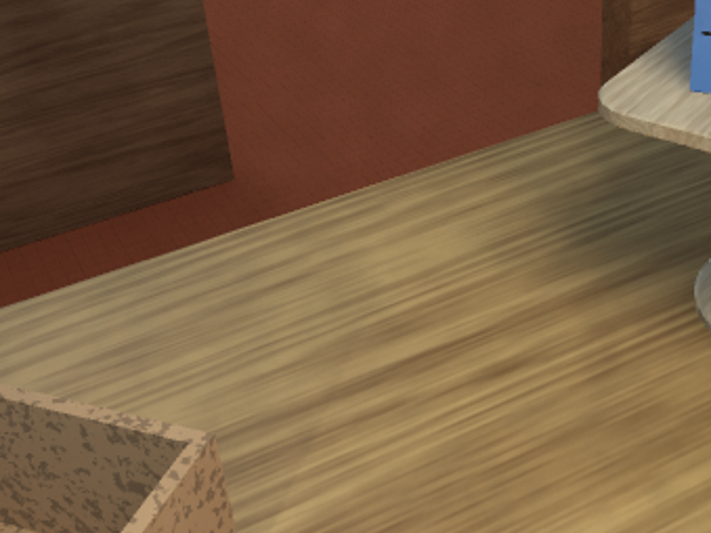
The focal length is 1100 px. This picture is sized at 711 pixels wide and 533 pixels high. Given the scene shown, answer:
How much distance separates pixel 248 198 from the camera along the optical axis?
2.01m

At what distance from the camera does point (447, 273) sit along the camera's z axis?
0.57 metres

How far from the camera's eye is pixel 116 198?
1.98 m

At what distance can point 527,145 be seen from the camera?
2.201ft

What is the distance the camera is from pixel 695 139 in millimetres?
424

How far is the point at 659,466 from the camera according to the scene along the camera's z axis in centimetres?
44.6

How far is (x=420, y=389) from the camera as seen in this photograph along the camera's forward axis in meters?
0.50
